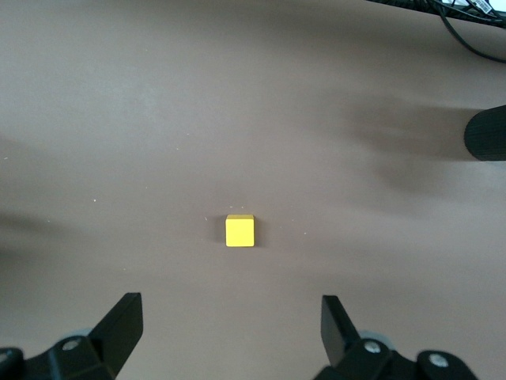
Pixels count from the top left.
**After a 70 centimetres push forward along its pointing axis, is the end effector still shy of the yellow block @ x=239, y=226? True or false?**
False

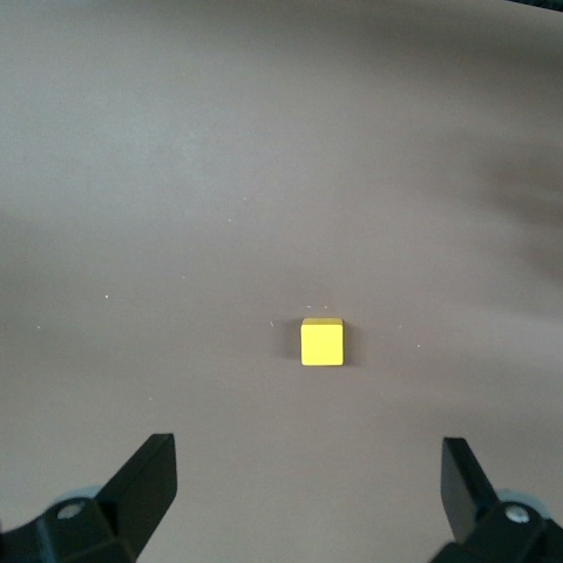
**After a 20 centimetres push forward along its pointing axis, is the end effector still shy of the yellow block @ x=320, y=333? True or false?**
True

